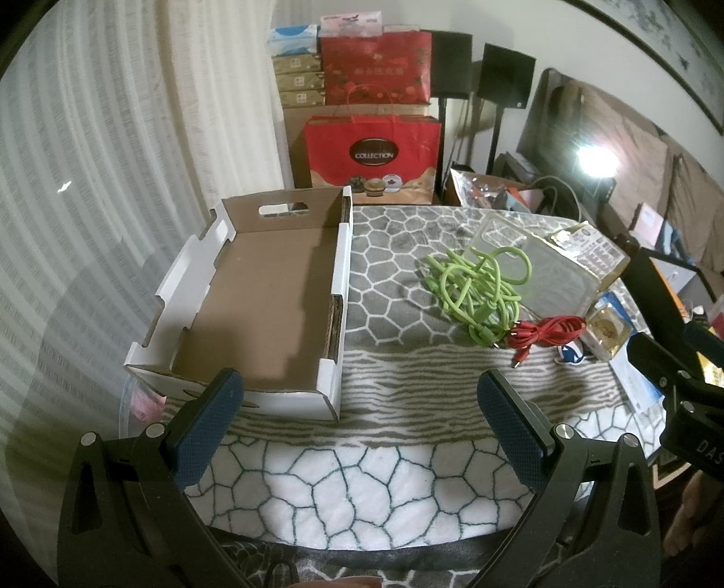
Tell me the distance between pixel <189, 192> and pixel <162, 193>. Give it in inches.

Around 1.8 inches

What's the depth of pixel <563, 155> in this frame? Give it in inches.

Around 26.2 inches

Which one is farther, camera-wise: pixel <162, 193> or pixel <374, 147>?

Pixel <374, 147>

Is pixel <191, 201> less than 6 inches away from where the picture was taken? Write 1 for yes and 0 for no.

0

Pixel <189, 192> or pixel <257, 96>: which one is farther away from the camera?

Pixel <257, 96>

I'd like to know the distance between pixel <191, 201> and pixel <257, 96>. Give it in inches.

Around 9.7 inches

